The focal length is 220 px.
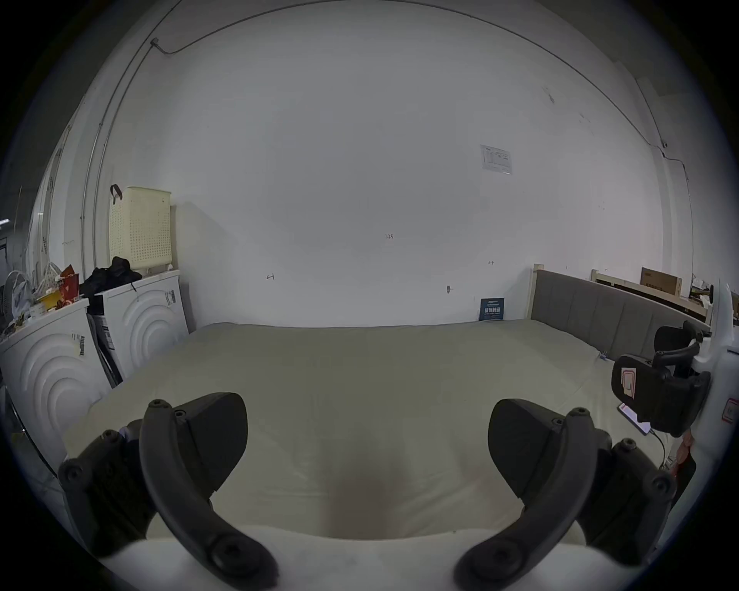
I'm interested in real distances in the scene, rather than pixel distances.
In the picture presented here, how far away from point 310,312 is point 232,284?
19.45 inches

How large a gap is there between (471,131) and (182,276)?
199.4 cm

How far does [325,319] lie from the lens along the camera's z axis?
1.161 metres

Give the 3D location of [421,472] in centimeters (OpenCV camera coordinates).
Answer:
(10.0, 34.4, 32.8)

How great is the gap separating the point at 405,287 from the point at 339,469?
921 millimetres

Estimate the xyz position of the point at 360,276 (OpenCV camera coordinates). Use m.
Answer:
(-0.050, -0.103, 1.119)

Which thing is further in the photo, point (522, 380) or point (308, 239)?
point (308, 239)

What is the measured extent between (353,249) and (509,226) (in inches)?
36.45

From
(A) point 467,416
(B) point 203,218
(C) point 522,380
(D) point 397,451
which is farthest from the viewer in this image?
(B) point 203,218

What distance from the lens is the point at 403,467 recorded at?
13.57 inches

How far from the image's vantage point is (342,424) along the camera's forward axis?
46.5 centimetres

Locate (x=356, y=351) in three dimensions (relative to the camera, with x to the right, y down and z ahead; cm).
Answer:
(-5.4, 21.9, 85.1)

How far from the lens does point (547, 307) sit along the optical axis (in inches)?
38.10

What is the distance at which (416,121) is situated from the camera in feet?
3.057

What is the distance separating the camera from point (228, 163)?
0.937 meters

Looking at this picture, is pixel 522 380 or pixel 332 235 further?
pixel 332 235

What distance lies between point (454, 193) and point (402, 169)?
306mm

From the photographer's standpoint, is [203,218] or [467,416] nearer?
[467,416]

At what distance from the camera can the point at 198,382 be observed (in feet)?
1.816

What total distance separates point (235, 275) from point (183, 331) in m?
0.488

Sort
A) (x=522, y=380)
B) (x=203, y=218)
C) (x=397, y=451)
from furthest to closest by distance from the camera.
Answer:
1. (x=203, y=218)
2. (x=522, y=380)
3. (x=397, y=451)

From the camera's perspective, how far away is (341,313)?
1.155 meters

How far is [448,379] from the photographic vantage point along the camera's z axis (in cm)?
63.8
